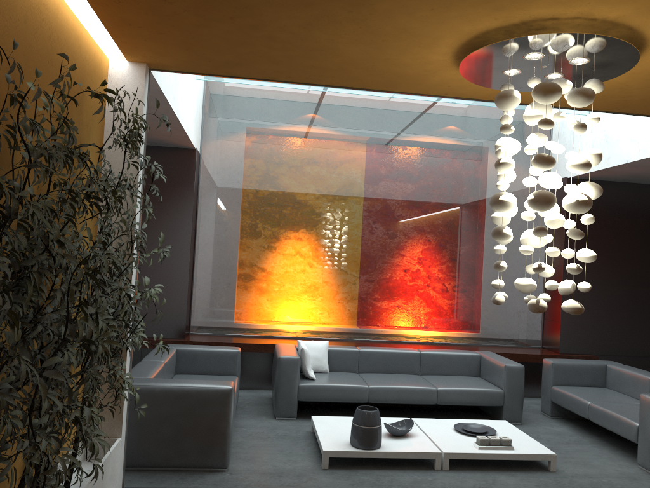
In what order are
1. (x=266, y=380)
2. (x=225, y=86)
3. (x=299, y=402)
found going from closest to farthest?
1. (x=299, y=402)
2. (x=266, y=380)
3. (x=225, y=86)

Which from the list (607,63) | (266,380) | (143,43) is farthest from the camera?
(266,380)

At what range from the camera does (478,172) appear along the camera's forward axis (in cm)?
804

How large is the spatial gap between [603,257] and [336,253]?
367 cm

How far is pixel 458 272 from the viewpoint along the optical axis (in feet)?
26.2

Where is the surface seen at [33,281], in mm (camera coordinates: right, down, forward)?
(-991, 126, 1917)

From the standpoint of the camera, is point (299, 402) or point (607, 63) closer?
point (607, 63)

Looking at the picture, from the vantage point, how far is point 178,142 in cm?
672

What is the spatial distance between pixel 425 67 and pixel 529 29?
2.62 feet

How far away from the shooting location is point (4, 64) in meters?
2.37

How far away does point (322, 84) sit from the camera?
4190 mm

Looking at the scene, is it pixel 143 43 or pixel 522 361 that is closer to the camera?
pixel 143 43

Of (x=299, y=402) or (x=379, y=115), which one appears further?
(x=379, y=115)

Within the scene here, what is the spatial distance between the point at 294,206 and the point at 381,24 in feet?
15.6

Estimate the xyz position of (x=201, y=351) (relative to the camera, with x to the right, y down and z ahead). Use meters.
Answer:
(-1.34, 1.16, 6.10)

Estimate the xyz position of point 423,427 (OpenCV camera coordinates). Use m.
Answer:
(0.94, 1.75, 5.37)

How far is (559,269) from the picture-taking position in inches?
306

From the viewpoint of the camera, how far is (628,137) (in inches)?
255

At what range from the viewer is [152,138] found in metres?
6.58

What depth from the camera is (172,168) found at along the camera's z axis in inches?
278

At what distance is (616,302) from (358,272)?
3.56m

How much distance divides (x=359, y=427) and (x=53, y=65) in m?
3.46

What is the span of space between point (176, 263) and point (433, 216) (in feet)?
11.7
